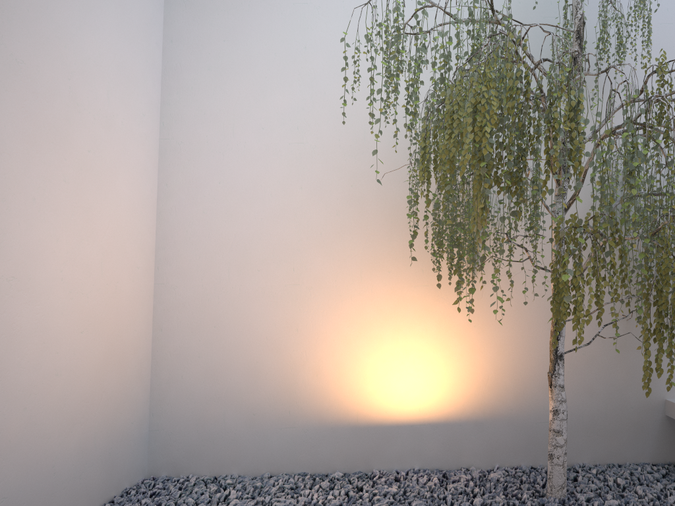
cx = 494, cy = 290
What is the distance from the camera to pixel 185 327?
3.34 m

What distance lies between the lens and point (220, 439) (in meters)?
3.35

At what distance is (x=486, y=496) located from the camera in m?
2.96

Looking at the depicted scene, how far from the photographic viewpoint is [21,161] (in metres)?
2.25

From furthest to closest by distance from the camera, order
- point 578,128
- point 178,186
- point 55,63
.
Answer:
point 178,186 → point 55,63 → point 578,128

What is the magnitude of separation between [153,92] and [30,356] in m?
1.73

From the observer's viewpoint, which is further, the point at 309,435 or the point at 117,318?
the point at 309,435

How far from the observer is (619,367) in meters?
3.61

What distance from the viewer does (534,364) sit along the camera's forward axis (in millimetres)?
3554

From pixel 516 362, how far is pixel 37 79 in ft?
9.08

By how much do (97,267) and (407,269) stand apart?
1.61m

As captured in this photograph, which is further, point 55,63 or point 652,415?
point 652,415

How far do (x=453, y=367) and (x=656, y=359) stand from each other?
62.2 inches

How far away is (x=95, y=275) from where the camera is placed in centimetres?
276

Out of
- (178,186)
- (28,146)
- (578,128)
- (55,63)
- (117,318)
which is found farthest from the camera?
(178,186)

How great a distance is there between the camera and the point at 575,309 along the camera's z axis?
2.14m

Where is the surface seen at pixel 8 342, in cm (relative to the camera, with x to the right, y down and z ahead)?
(-193, 21, 220)

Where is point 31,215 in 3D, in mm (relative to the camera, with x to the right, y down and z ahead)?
(-1935, -315, 2317)

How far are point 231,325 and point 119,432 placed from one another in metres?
0.79

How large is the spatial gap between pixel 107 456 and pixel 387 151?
7.43 feet

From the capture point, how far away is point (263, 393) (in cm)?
338

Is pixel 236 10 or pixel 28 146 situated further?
pixel 236 10

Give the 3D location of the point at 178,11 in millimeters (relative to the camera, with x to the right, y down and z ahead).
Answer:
(-1956, -1703, 3382)
